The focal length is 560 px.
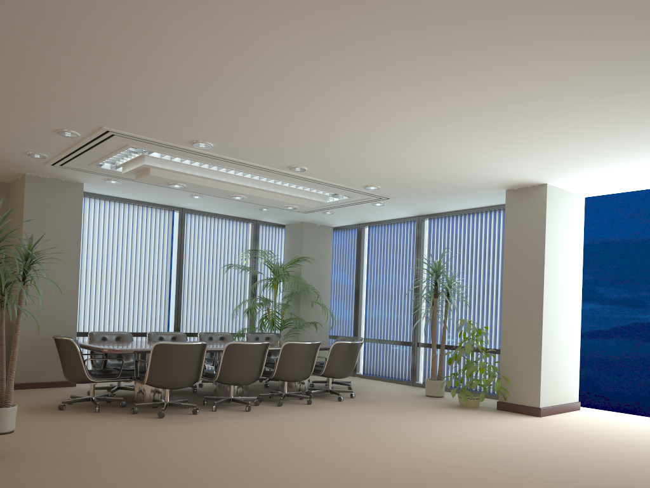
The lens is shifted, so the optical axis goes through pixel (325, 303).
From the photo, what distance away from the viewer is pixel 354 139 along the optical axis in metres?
5.78

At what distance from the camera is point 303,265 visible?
36.7 feet

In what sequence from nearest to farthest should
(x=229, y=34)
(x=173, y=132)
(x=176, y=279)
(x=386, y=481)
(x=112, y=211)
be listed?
(x=229, y=34) → (x=386, y=481) → (x=173, y=132) → (x=112, y=211) → (x=176, y=279)

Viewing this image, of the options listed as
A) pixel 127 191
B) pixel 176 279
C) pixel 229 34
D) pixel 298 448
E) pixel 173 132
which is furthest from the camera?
pixel 176 279

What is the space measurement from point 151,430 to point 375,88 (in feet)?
12.6

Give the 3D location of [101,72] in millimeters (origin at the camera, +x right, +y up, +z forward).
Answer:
(-1735, 1799, 4354)

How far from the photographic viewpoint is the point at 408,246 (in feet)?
33.9

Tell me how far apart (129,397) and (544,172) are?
6073mm

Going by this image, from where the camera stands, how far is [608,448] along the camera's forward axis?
220 inches

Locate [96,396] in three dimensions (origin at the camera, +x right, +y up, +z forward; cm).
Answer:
(-277, -112, 679)

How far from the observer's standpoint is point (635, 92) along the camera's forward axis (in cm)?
434

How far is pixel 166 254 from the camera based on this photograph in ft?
33.2

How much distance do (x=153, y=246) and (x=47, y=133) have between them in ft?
13.4

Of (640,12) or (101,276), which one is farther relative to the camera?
(101,276)

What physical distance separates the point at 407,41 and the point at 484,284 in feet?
19.6

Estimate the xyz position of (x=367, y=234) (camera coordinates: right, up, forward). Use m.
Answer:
(0.85, 1.37, 11.16)

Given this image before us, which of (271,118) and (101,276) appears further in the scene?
(101,276)

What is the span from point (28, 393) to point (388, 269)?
6.33m

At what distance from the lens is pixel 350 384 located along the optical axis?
9.03 meters

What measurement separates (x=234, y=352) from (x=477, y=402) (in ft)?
11.4

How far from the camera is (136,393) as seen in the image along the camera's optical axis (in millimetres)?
7068

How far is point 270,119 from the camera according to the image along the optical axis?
5.29 metres

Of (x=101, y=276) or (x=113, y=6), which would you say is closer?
(x=113, y=6)
